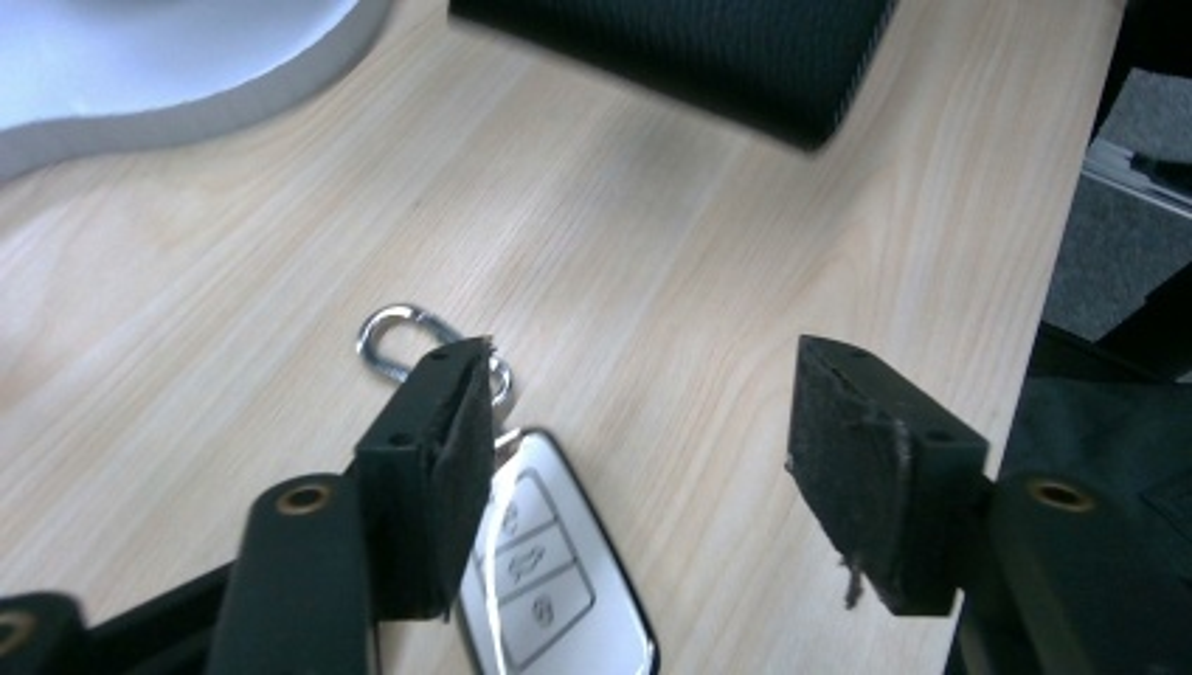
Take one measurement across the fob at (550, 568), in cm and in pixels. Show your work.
Physical size ≈ 3.6 cm
Edge pixels: (461, 611), (606, 542)
Size in the image = √((606 - 461)² + (611 - 542)²) = 161 px
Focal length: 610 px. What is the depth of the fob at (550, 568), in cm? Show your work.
Depth = focal length · physical size / size in the image = 610 · 3.6 / 161 = 13.6 cm
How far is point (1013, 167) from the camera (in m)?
0.220
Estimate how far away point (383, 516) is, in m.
0.070
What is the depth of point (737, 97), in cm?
14.9
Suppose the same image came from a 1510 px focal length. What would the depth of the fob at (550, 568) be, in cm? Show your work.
Depth = focal length · physical size / size in the image = 1510 · 3.6 / 161 = 33.8 cm
